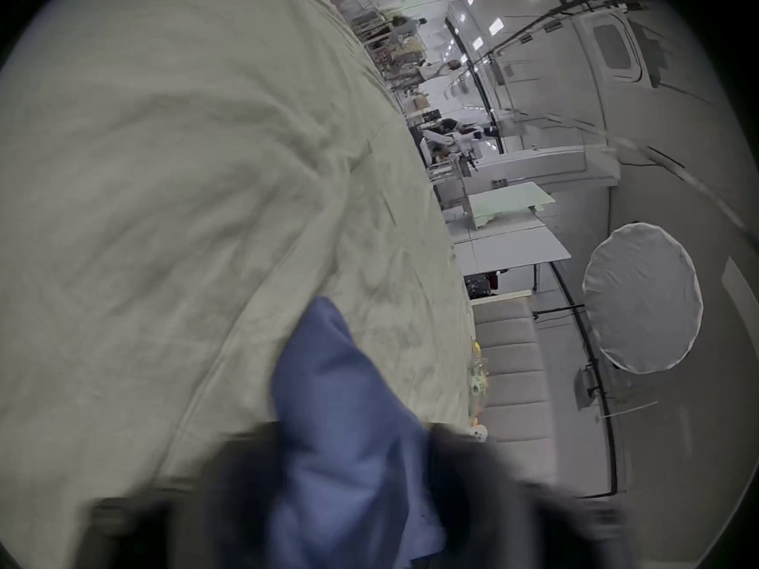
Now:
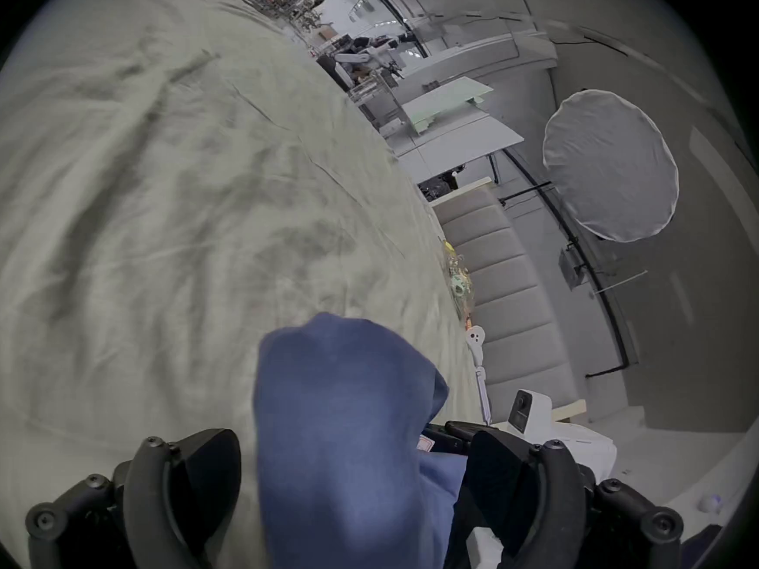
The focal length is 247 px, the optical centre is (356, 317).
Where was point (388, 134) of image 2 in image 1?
[449, 219]
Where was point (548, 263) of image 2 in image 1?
[563, 382]
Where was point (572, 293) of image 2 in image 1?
[579, 414]
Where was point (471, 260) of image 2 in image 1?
[493, 365]
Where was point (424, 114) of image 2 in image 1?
[486, 210]
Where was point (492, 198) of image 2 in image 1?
[527, 311]
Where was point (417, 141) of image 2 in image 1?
[473, 235]
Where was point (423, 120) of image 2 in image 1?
[484, 216]
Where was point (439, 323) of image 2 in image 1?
[454, 415]
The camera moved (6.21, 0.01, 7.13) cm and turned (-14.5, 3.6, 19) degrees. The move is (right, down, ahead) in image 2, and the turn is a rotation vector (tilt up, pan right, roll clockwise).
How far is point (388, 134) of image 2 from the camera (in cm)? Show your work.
Match in image 1: (449, 219)
Lens distortion: too large to triangulate
Depth by eye ≈ 352.5 cm
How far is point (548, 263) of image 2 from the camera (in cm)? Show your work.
Match in image 1: (563, 382)
Lens distortion: too large to triangulate
Depth by eye ≈ 553.4 cm
